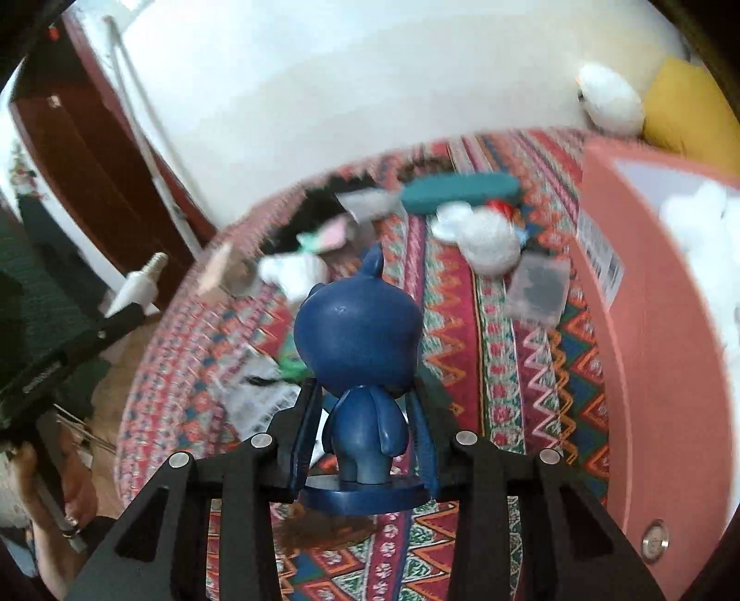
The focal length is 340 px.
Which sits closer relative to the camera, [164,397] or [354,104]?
[164,397]

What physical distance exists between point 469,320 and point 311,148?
63.7cm

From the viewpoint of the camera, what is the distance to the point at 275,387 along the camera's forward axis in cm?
26.8

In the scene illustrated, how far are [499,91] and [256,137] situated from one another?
24.58 inches

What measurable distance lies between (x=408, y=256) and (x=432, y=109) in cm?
45.6

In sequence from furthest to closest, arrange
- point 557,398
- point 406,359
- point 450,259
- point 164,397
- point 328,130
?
point 328,130 > point 164,397 > point 450,259 > point 557,398 > point 406,359

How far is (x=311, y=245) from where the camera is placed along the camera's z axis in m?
0.375

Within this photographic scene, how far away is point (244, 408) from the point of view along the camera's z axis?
0.264m

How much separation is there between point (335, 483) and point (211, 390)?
30.8 centimetres

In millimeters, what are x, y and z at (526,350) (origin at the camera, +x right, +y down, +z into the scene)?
(131, 29, 206)

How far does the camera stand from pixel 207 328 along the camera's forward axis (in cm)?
40.8

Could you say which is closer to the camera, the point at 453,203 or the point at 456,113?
the point at 453,203

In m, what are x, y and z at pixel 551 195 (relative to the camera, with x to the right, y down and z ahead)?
(0.249, -0.157, 0.299)

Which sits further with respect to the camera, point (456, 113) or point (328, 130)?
point (328, 130)

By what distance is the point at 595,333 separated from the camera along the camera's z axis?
0.186m

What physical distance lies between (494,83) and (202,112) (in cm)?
76.4

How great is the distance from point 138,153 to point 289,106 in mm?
605

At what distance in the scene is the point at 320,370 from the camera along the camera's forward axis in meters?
0.090

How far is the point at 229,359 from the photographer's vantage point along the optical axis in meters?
0.338

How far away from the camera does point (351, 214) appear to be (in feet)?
1.245

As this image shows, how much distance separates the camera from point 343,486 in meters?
0.069

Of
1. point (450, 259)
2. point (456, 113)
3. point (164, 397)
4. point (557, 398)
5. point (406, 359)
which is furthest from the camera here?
point (456, 113)

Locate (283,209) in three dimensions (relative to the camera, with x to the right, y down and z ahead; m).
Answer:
(-0.173, -0.228, 0.581)
